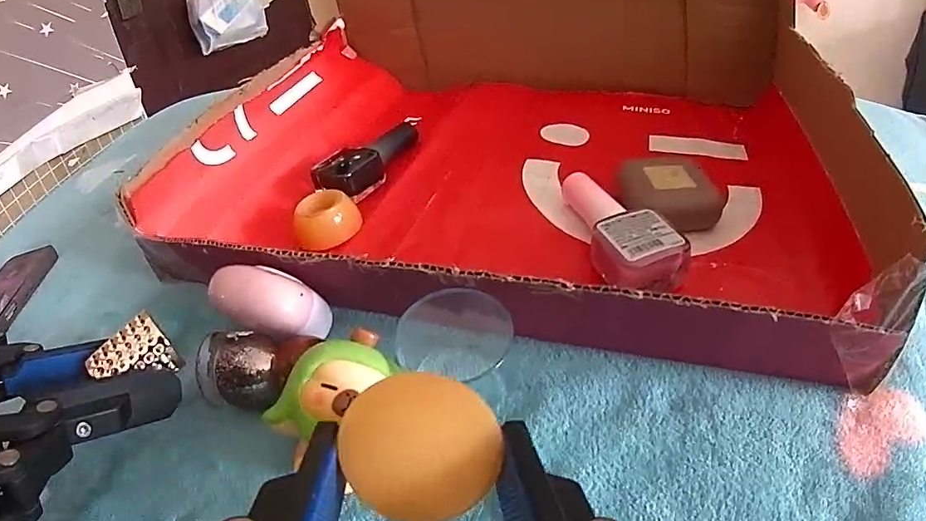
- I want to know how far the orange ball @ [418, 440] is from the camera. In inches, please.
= 4.2
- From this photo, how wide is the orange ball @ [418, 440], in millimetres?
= 36
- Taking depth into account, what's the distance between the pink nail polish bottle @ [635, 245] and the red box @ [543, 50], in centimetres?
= 23.2
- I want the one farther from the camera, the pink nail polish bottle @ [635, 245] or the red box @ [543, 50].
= red box
